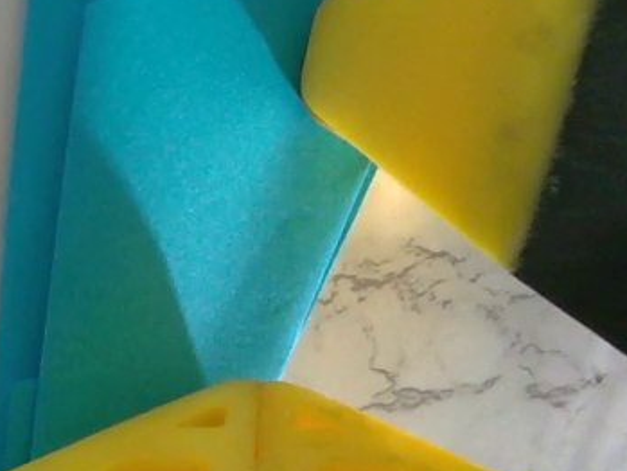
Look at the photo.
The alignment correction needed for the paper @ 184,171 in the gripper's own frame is 9 mm left and 34 mm up.
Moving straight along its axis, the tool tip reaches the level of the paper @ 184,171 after 7 mm.
